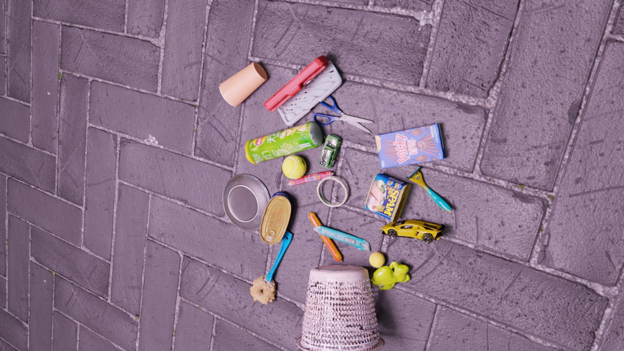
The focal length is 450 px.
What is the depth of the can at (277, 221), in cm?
126.3
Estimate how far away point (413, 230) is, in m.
1.067
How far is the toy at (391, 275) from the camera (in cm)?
114.6
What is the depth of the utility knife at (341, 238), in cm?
119.9
